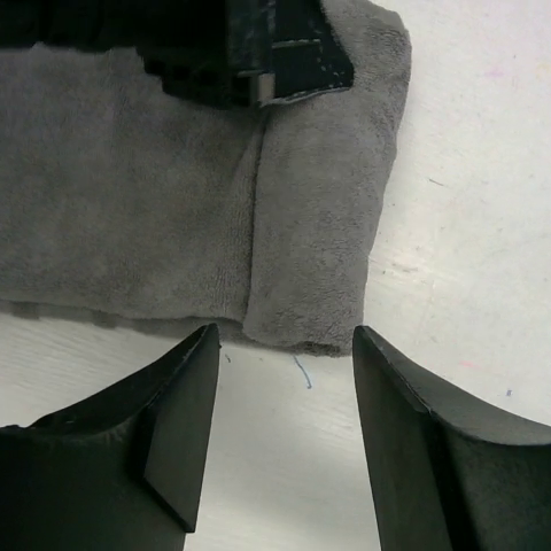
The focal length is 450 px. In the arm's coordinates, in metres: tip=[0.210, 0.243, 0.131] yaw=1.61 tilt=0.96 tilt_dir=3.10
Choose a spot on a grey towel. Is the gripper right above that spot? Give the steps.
Grey towel: at (75, 188)
Going straight down, the gripper lands at: (272, 332)
Gap right in the picture ≈ -0.101 m
Gap up in the picture ≈ 0.073 m
Picture right, in the arm's axes = (cos(yaw), sin(yaw)) = (cos(1.61), sin(1.61)) = (-0.039, 0.999)
Picture up, in the arm's axes = (-sin(yaw), cos(yaw)) = (-0.999, -0.039)
Move = gap right * picture right + gap up * picture up = -0.101 * (-0.039, 0.999) + 0.073 * (-0.999, -0.039) = (-0.069, -0.104) m
Goal = tip + move = (0.210, 0.243) + (-0.069, -0.104) = (0.141, 0.139) m
Length of the move = sqrt((-0.069)^2 + (-0.104)^2) = 0.125 m
Lined up (within 0.02 m)? 0.125 >= 0.02, so no
